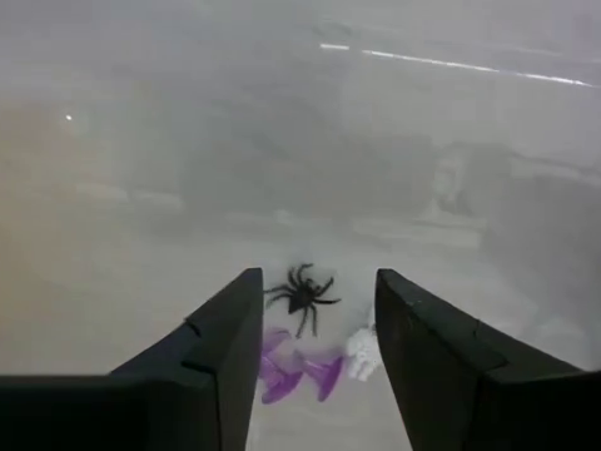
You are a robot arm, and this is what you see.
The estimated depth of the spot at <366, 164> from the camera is 164 millimetres.
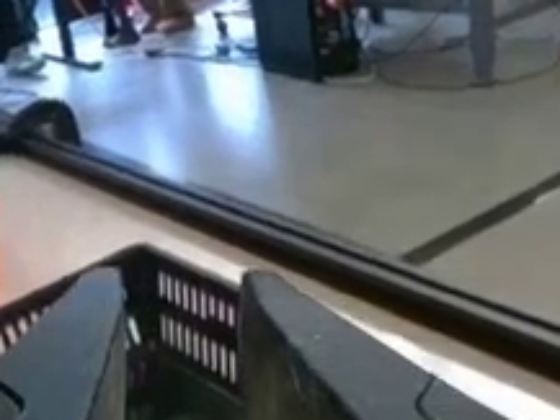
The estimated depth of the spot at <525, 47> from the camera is 3351 millimetres.
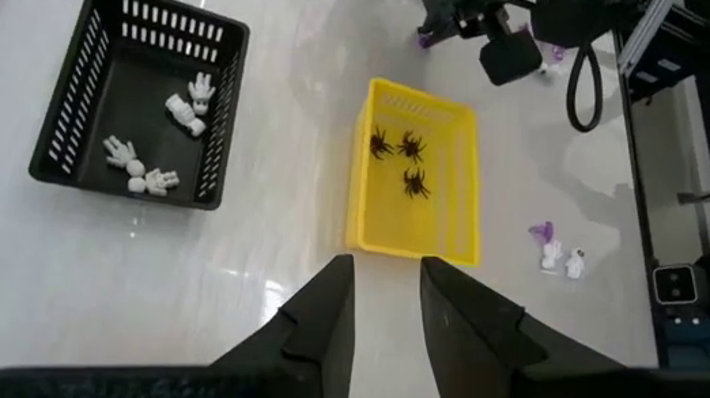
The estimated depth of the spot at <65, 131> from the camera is 290 millimetres.
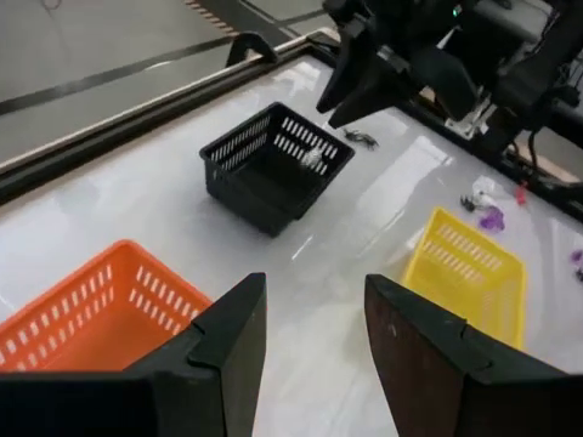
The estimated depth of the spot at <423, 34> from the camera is 330 millimetres.
